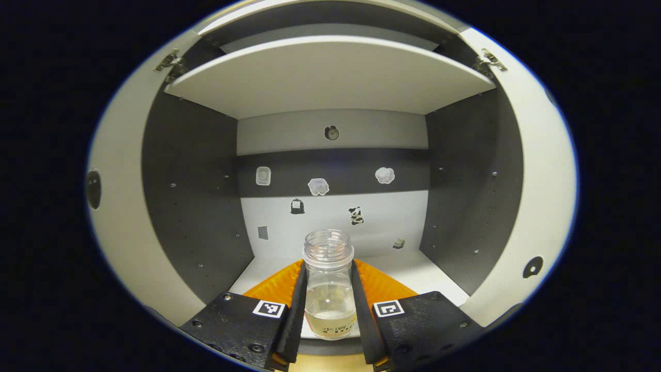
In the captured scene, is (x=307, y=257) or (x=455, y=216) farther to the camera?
(x=455, y=216)

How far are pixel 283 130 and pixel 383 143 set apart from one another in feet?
0.763

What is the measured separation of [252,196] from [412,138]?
427mm

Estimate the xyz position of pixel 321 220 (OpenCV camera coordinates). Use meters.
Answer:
(-0.020, 0.088, 0.385)

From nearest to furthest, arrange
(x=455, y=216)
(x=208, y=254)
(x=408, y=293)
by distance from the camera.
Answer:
(x=408, y=293) → (x=208, y=254) → (x=455, y=216)

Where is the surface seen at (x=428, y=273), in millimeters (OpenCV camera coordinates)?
(232, 227, 291)

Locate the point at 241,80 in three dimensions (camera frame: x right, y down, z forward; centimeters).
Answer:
(-12.9, -17.7, 16.4)

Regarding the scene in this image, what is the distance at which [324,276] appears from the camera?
11.6 centimetres

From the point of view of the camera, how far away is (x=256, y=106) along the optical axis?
28.1 cm

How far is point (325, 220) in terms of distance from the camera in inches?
15.17

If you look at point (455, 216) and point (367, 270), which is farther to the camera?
point (455, 216)

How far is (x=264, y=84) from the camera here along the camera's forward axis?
19.3 centimetres

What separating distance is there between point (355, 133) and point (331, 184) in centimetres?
14.3

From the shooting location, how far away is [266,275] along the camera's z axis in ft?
1.084

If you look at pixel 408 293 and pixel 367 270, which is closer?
pixel 408 293

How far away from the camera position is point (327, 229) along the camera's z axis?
389 millimetres

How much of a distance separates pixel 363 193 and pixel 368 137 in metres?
0.148

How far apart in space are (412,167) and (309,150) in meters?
0.252

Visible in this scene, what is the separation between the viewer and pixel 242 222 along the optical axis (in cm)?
37.1

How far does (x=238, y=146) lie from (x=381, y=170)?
0.348 metres

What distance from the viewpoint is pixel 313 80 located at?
202mm

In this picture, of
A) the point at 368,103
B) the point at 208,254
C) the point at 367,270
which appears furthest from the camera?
the point at 368,103

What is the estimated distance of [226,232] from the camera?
295 mm
